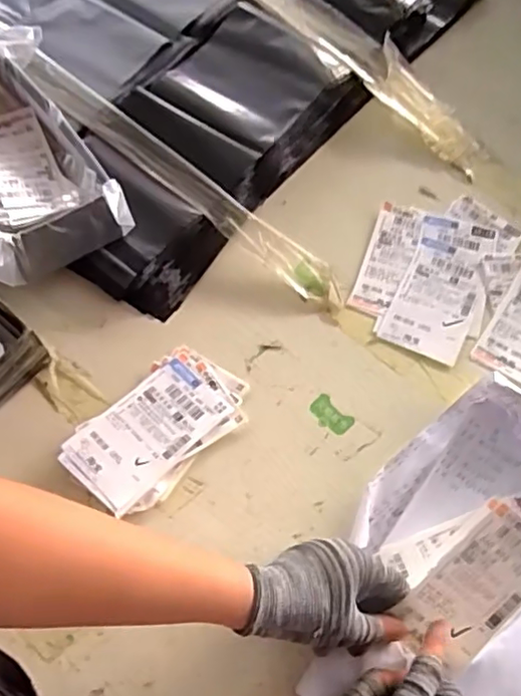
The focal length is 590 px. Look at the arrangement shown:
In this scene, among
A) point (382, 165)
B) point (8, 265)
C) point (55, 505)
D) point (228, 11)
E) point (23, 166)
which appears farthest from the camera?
point (228, 11)

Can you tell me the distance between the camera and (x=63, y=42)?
0.695 m

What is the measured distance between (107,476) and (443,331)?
1.074 feet

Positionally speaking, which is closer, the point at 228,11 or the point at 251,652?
the point at 251,652

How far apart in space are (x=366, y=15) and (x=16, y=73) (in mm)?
374

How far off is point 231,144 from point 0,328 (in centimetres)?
28.7

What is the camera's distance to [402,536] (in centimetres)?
46.2

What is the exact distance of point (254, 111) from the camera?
65.5 cm

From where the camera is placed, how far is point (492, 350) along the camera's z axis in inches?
21.45

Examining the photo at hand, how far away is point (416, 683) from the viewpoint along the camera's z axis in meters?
0.364

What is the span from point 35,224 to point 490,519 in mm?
432

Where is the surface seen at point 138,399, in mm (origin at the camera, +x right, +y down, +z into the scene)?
(-107, 50, 527)

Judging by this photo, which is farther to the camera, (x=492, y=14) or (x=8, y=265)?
(x=492, y=14)

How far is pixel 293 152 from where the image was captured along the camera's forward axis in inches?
25.69

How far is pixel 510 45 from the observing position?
698 millimetres

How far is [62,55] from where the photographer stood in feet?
2.259

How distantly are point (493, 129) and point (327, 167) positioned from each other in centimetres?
17.7

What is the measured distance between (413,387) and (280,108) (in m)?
0.324

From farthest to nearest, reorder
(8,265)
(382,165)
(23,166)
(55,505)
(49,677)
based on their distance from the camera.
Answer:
1. (382,165)
2. (23,166)
3. (8,265)
4. (49,677)
5. (55,505)

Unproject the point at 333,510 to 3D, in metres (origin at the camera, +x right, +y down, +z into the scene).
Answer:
(0.061, 0.139, 0.477)

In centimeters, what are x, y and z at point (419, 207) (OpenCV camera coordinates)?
(16.2, -13.5, 62.7)

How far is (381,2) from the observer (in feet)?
2.359

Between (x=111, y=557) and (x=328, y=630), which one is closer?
(x=111, y=557)
